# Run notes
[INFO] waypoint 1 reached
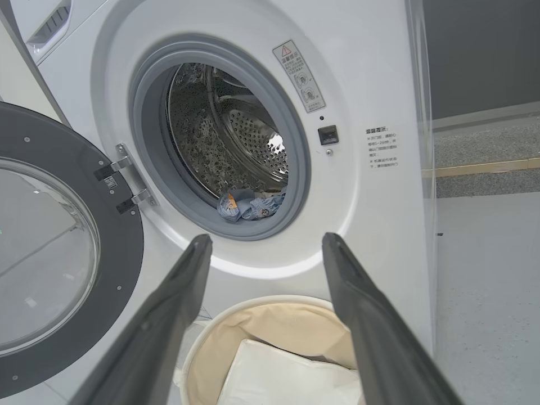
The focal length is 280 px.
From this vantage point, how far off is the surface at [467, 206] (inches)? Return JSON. {"value_in": 37.4}
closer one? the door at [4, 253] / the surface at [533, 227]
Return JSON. {"value": "door at [4, 253]"}
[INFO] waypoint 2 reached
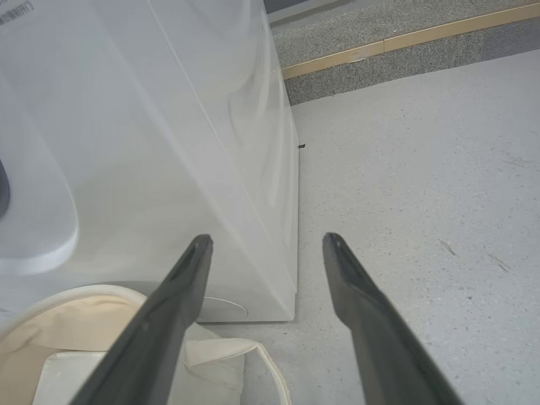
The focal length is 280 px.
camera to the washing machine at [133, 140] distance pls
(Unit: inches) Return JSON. {"value_in": 7.3}
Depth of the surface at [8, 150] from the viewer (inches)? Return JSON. {"value_in": 8.9}
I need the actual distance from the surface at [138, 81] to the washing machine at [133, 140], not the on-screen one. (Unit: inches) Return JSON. {"value_in": 1.5}
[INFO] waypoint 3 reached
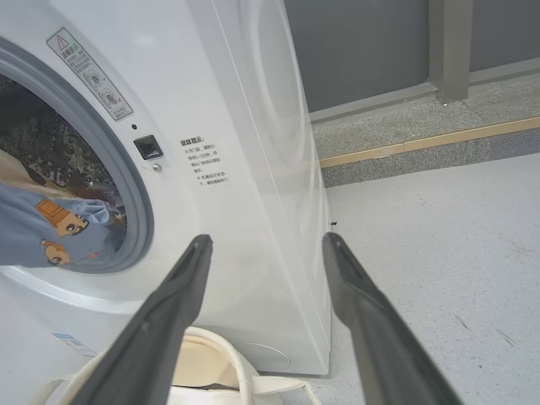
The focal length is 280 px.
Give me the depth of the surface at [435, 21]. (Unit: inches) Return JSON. {"value_in": 41.3}
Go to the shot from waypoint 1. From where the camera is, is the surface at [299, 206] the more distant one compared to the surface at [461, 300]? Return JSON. {"value": false}
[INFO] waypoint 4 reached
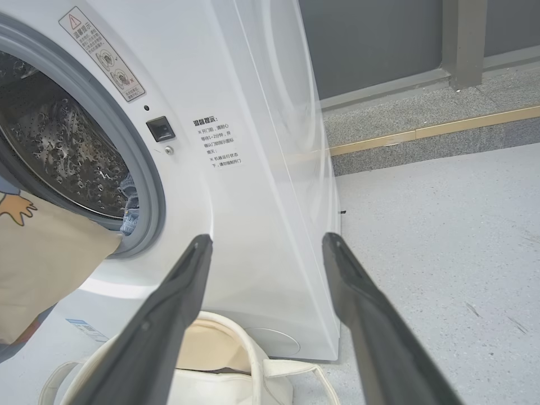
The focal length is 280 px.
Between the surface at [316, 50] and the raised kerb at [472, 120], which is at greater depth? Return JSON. {"value": "surface at [316, 50]"}
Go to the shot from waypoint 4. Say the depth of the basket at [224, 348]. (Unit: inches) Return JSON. {"value_in": 18.3}
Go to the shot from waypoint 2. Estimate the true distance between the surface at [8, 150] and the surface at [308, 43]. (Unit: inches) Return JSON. {"value_in": 35.7}
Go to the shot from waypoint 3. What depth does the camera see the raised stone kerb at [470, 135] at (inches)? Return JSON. {"value_in": 35.3}
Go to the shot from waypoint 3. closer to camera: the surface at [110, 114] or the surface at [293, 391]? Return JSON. {"value": "surface at [110, 114]"}
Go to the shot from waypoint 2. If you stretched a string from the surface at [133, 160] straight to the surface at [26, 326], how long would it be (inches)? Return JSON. {"value_in": 13.6}
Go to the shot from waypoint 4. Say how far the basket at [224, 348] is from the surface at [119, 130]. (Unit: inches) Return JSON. {"value_in": 14.9}
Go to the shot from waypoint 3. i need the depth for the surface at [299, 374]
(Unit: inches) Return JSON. {"value_in": 21.0}
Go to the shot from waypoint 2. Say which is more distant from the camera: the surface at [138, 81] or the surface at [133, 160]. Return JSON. {"value": "surface at [133, 160]"}
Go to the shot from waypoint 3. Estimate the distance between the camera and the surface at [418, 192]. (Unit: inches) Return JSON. {"value_in": 35.9}
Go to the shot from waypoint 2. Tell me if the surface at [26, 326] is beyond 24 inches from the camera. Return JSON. {"value": false}
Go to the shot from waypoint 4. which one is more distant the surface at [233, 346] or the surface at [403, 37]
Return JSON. {"value": "surface at [403, 37]"}
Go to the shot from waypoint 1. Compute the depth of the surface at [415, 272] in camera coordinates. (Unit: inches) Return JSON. {"value_in": 15.7}
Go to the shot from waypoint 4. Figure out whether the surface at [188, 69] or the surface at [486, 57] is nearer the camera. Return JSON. {"value": "surface at [188, 69]"}
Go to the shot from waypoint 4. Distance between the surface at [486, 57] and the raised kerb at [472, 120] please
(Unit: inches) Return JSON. {"value_in": 18.0}
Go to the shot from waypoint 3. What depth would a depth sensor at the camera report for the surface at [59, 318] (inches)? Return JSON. {"value_in": 22.1}
